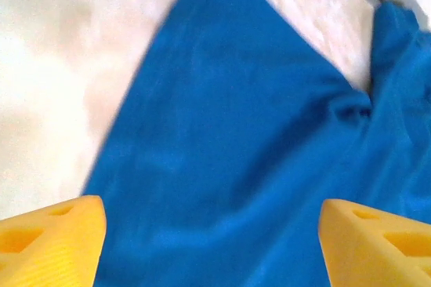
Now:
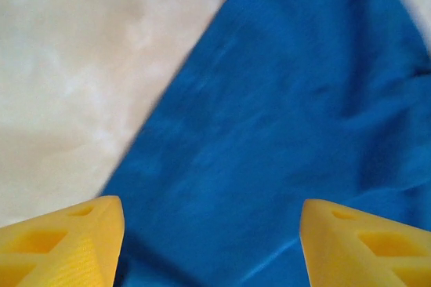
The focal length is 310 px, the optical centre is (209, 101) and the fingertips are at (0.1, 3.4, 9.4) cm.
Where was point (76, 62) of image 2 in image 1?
[35, 51]
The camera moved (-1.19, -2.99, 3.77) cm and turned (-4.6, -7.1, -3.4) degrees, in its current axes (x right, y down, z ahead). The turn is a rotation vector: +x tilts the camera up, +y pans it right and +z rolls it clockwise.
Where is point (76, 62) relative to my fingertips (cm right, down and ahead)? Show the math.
Same point in image 1: (35, 51)
Lens distortion: small
Without the rotation = (35, 51) rotated by (4.6, 7.1, 3.4) degrees = (84, 20)
Shift in y = 20 - 62 = -42 px
Pixels from centre = 20 - 101 = -81 px
Depth = (focal length · move down - pixels from centre · move ahead) / shift = (310 · (-2.99) - (-81) · 3.77) / (-42) = (-926.9 - (-305.37)) / (-42) = -621.53 / (-42) = 14.8 cm
Right of the camera = (x - centre x) · depth / focal length = (76 - 209) · 14.8 / 310 = -6.3 cm
Down from the camera = (y - centre y) · depth / focal length = (62 - 101) · 14.8 / 310 = -1.9 cm
From the fingertips = (right, down, depth) - fingertips = (-6.3, -1.9, 14.8) - (0.1, 3.4, 9.4) = (-6.4, -5.3, 5.4) cm
Between the fingers? no
